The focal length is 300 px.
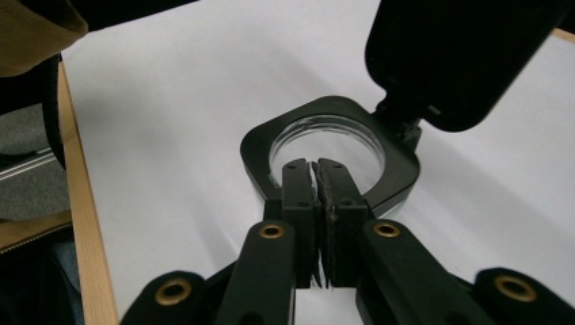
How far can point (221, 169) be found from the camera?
0.248m

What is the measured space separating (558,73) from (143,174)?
0.408 m

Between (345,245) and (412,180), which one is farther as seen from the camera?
(412,180)

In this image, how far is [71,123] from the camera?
295mm

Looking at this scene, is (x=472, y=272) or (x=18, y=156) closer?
(x=472, y=272)

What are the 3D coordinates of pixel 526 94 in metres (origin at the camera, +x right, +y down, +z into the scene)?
(0.229, -0.066, 0.277)

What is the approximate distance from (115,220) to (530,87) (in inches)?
15.36

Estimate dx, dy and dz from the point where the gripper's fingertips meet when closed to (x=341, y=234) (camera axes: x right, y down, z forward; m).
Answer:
(0.005, 0.010, -0.038)

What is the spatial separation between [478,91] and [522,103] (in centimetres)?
20.3

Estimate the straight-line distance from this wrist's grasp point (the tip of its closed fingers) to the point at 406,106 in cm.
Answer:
7.9

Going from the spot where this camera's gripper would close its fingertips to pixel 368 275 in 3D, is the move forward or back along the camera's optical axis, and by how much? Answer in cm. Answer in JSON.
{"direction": "back", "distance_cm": 4.6}

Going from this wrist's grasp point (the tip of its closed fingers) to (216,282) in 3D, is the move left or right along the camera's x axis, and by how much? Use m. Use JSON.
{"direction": "left", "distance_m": 0.023}

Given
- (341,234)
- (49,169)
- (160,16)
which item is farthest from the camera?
(49,169)

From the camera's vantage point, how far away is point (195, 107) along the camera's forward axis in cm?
29.7

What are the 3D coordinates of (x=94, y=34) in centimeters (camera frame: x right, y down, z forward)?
(-26.4, -17.7, 40.1)

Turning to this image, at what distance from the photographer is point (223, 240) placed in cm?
20.9

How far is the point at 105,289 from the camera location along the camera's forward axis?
193 mm

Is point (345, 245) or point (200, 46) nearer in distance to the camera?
point (345, 245)

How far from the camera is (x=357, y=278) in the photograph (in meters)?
0.074

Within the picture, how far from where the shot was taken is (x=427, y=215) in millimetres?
209

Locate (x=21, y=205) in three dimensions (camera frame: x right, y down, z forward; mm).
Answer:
(-918, 145, 1011)

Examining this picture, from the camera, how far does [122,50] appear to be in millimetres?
372

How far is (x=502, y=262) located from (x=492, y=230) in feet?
0.071

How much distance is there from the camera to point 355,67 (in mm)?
322

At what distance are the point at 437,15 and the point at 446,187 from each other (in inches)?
5.46

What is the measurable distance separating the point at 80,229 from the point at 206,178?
0.101 m

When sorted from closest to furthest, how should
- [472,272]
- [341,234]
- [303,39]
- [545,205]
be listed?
[341,234] < [472,272] < [545,205] < [303,39]
